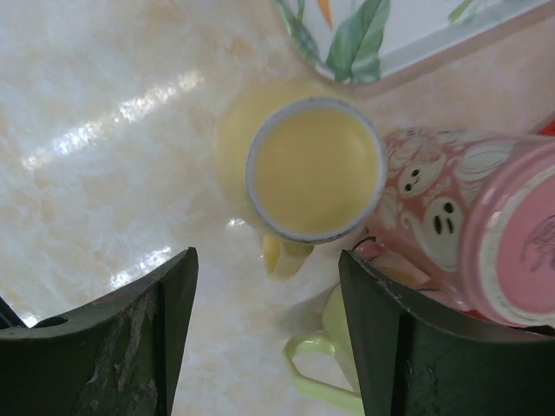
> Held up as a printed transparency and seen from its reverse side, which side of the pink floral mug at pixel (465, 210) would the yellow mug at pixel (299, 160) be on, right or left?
right
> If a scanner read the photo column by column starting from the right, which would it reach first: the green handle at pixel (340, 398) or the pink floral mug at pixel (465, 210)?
the pink floral mug
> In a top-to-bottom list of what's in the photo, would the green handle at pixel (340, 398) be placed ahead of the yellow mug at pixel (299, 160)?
no
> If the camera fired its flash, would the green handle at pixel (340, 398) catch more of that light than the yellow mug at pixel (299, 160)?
no
